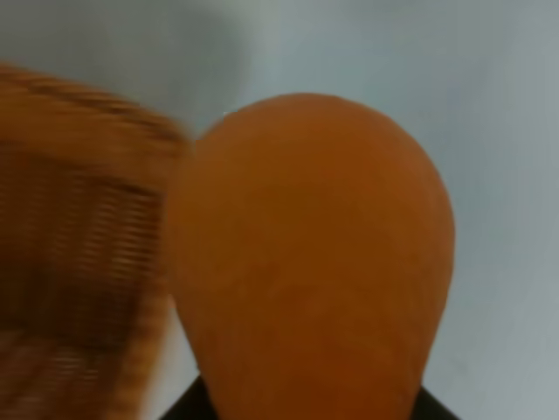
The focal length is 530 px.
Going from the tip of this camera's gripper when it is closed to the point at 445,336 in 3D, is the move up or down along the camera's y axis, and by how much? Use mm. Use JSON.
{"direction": "down", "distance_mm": 53}

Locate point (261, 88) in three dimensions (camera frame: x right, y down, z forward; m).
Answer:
(-0.014, -0.083, 0.363)

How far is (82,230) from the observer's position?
36.5 cm

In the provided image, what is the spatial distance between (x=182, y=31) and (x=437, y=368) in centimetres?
28.4

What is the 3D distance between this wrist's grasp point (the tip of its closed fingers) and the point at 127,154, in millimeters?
254

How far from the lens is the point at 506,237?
35.6cm

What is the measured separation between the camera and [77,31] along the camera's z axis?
0.368m

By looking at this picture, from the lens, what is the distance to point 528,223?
0.355 meters

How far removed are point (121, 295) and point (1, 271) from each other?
8.3 centimetres

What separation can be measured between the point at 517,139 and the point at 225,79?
0.654 ft

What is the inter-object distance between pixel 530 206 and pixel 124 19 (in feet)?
0.987

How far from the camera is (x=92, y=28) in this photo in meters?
0.368

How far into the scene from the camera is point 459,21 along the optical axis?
0.360 m

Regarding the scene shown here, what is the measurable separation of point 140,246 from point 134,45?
0.451ft

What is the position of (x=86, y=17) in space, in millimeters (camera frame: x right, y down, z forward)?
(-133, -132, 368)

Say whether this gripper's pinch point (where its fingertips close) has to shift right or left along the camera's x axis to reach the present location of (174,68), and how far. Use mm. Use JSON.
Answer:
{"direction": "left", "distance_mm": 76}

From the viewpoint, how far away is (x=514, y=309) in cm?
35.4

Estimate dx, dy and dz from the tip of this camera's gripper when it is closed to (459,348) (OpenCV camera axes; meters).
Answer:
(0.116, 0.061, 0.235)

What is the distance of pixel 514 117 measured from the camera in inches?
14.06

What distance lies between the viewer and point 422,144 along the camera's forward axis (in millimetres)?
358

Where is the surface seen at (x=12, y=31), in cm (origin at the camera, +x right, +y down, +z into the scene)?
(-18.5, -12.3, 36.9)

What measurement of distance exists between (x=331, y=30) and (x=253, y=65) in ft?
0.189
